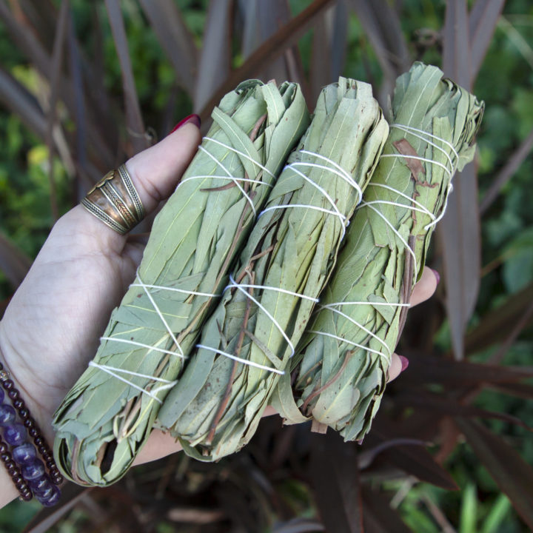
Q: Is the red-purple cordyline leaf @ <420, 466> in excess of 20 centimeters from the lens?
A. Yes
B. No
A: A
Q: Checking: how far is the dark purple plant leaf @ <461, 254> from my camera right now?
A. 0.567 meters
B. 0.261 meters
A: A
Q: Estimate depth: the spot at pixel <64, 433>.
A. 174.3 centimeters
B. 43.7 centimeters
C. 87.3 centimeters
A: B
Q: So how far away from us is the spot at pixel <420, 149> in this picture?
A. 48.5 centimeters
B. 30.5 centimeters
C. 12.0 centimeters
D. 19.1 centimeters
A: A
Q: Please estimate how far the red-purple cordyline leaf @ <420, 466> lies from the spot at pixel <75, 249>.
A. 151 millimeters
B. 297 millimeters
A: B
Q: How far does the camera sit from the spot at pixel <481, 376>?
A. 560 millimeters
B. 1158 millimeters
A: A
